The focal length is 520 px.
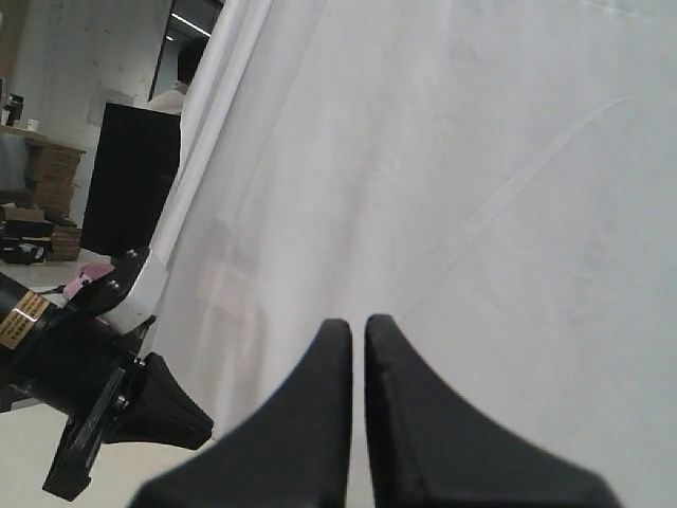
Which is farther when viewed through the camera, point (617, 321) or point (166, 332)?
point (166, 332)

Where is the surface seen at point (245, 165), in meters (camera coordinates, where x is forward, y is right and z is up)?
(0.862, -0.151, 0.112)

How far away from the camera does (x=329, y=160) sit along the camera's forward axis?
0.82 metres

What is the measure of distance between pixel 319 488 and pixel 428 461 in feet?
0.05

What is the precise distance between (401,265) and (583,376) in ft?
0.88

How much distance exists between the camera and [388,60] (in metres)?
0.81

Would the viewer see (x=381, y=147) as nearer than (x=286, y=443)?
No

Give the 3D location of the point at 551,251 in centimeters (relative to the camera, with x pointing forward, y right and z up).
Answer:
(68.6, 28.0, -2.4)

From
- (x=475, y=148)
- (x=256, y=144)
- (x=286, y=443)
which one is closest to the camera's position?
(x=286, y=443)

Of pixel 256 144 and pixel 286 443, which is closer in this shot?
pixel 286 443

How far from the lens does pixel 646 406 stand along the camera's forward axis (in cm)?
62.2

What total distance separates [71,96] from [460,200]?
3729 mm

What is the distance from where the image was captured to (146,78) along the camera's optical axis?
3.96 m

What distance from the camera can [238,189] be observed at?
86.3 cm

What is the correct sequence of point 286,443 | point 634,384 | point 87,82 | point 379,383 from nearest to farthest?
1. point 286,443
2. point 379,383
3. point 634,384
4. point 87,82

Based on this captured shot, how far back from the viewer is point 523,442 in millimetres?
65

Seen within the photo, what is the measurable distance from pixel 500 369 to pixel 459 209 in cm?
22.3

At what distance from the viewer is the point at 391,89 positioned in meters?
0.80

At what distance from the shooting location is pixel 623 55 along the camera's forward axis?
691mm

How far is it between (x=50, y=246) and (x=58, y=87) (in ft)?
3.67

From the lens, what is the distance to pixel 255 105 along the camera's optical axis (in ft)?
2.85

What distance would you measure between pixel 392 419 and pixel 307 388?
1.6 centimetres

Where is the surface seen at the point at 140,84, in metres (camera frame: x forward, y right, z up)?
(3.942, -1.479, 1.120)
